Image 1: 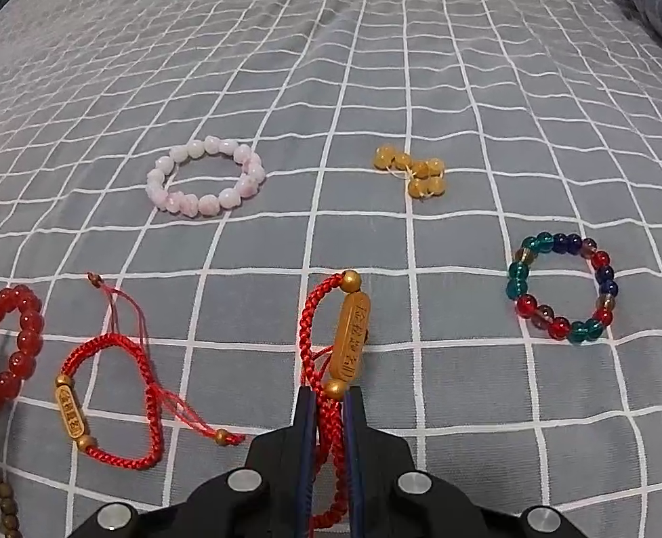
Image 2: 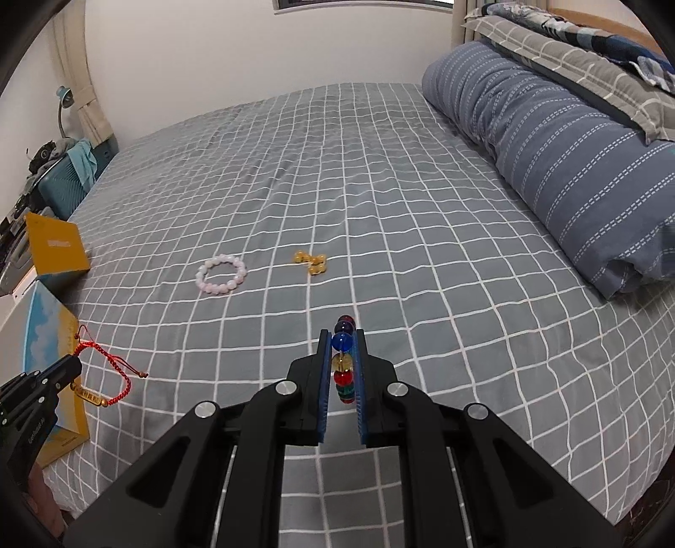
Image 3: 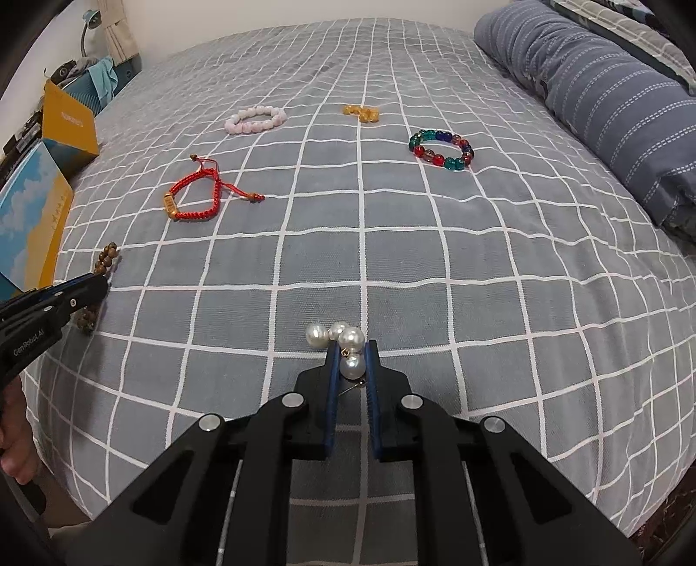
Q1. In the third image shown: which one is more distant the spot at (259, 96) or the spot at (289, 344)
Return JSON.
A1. {"answer": "spot at (259, 96)"}

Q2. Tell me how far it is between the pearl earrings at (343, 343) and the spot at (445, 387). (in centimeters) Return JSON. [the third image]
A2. {"answer_cm": 5.4}

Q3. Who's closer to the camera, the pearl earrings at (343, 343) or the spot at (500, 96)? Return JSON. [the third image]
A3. {"answer": "pearl earrings at (343, 343)"}

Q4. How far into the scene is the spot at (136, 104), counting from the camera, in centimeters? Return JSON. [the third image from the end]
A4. {"answer_cm": 32.4}

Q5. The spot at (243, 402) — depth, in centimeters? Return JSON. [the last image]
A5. {"answer_cm": 11.2}

